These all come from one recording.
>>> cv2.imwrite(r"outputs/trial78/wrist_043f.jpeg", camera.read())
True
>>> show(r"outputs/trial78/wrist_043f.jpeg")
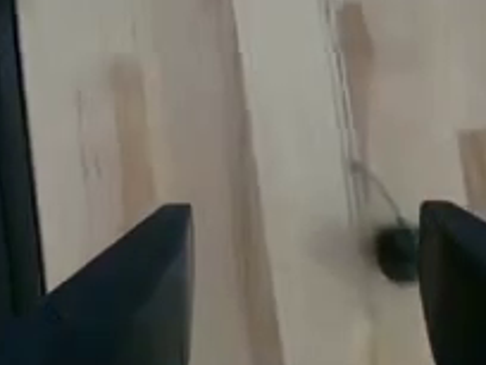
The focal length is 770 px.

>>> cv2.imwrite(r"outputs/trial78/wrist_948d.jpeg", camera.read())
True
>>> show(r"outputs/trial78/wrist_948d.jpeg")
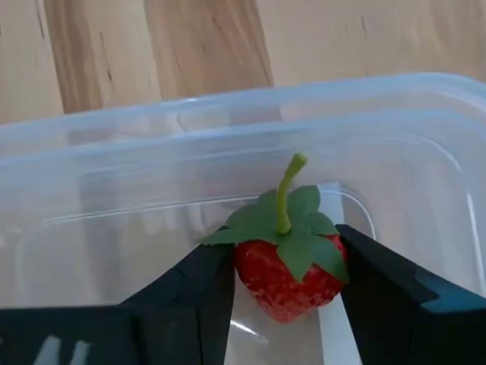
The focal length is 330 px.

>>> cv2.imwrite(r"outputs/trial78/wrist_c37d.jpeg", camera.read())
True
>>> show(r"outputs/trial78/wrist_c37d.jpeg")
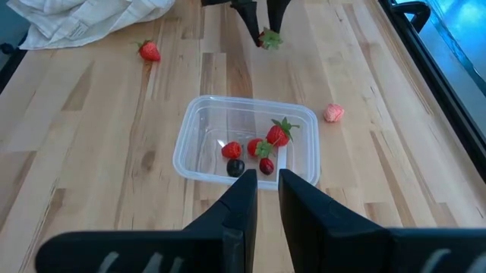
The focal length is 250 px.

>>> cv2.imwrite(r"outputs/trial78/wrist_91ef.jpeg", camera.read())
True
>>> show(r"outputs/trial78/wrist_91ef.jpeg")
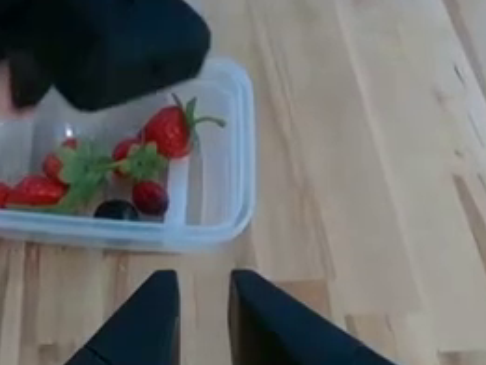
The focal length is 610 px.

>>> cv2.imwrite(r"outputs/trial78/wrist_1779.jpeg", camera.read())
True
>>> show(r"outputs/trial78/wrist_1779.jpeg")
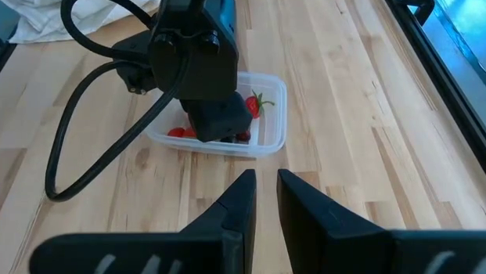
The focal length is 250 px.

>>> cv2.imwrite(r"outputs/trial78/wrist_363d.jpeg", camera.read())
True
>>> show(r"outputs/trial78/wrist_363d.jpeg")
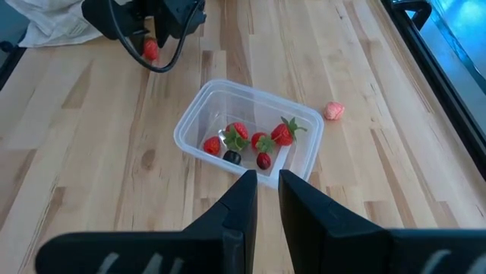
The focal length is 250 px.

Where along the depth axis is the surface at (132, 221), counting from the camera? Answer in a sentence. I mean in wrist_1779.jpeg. I'd say 29.4 cm.
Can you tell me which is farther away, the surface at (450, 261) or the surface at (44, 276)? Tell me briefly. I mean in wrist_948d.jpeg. Probably the surface at (44, 276).
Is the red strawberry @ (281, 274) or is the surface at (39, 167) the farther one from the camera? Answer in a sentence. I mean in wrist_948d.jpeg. The surface at (39, 167) sits farther back.
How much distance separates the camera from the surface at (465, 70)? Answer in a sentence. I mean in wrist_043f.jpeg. It's 33.0 cm away.
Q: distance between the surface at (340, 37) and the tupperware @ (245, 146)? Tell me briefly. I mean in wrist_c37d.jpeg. About 32.7 cm, straight-line.
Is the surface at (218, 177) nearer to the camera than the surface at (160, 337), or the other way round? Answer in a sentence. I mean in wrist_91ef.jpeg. That would be the surface at (160, 337).
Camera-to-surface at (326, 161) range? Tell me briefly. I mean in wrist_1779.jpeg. About 34.7 cm from the camera.
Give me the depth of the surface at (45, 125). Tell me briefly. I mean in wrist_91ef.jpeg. 36.9 cm or so.
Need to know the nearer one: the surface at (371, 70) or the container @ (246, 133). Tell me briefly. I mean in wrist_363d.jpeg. Going with the container @ (246, 133).
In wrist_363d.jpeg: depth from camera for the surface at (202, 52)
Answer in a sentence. That's 45.2 cm.
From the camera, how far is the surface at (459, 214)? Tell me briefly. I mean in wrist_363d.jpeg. Looks like 31.8 cm.
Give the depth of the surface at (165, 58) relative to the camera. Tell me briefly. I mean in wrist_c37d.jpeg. About 44.5 cm.
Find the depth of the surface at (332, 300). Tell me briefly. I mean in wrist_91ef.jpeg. 34.4 cm or so.
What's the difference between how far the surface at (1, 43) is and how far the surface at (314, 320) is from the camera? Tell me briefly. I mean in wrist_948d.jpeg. Something like 3.0 cm.
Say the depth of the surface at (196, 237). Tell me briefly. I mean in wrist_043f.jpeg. 32.6 cm, roughly.
